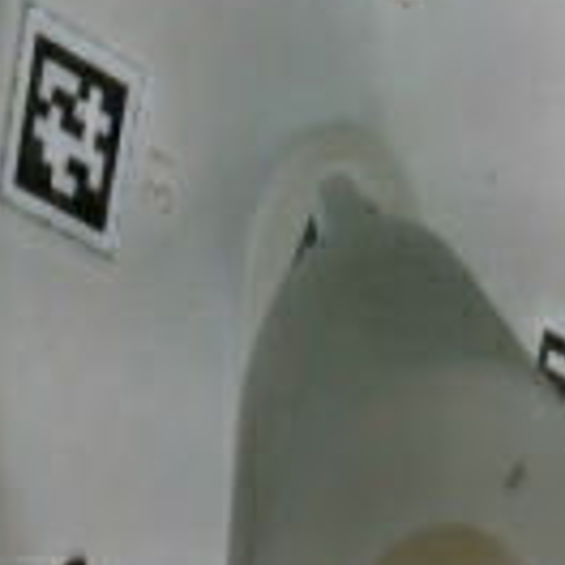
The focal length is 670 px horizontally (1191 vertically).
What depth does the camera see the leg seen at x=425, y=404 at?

6.1cm

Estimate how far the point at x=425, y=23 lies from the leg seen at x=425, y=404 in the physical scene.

10.1cm

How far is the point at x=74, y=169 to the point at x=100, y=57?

1.5cm

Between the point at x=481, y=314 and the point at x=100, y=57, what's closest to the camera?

the point at x=481, y=314

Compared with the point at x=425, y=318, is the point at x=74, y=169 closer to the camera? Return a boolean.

false

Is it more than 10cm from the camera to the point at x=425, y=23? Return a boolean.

true

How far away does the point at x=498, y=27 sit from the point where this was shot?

15.3cm

